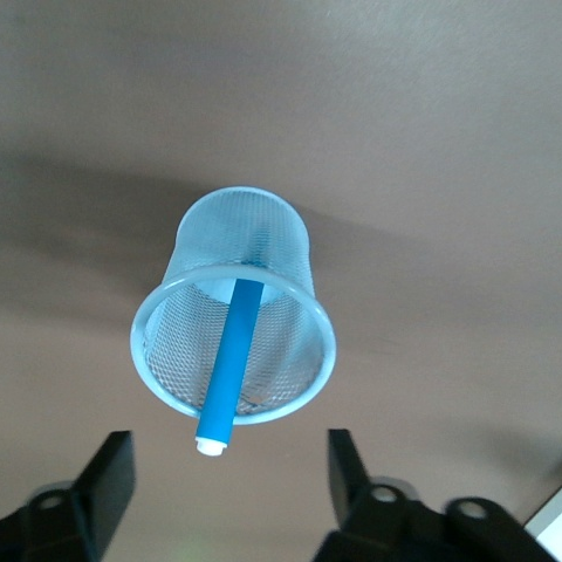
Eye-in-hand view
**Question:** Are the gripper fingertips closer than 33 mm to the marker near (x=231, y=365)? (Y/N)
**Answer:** N

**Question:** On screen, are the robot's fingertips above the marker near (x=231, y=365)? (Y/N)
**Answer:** N.

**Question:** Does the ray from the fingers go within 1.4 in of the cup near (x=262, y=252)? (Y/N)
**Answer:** N

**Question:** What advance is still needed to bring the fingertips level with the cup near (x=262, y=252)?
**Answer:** That'd be 4.6 cm.

